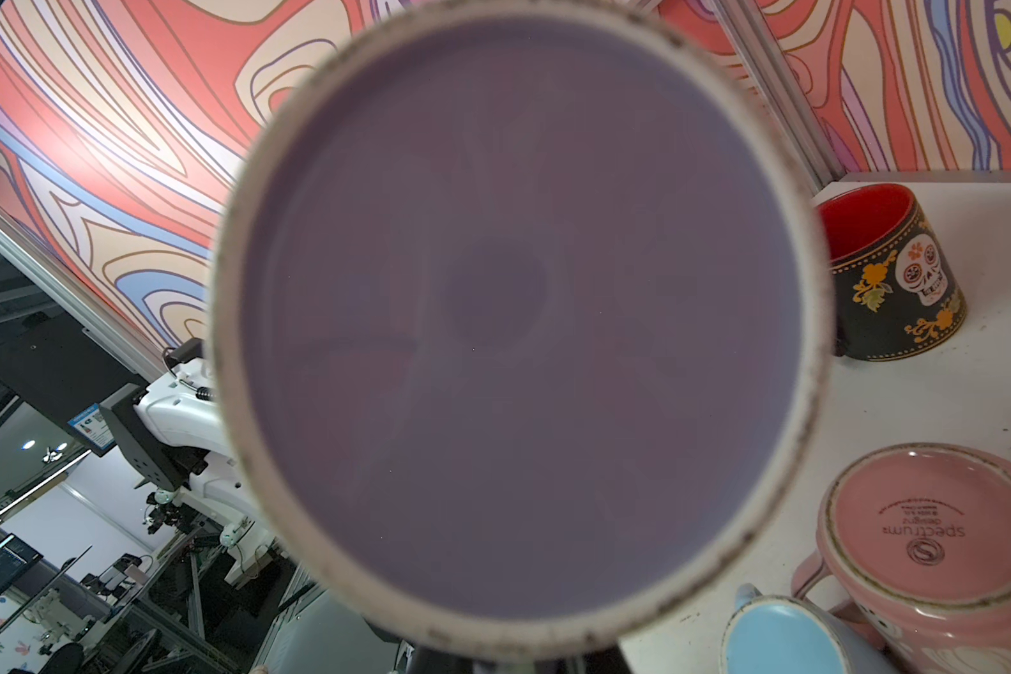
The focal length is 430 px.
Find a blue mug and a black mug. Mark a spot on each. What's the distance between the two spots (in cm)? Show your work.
Blue mug: pixel (790, 650), depth ≈ 19.7 cm
Black mug: pixel (901, 306), depth ≈ 35.2 cm
Difference across the image ≈ 24.4 cm
Depth difference = 35.2 - 19.7 = 15.5 cm
Straight-line distance = √(difference across the image² + depth difference²) = √(24.4² + 15.5²) = 28.9 cm
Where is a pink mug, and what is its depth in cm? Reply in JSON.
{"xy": [952, 546], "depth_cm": 17.7}
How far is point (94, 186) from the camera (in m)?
0.646
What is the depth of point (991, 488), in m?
0.179
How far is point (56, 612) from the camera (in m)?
2.144
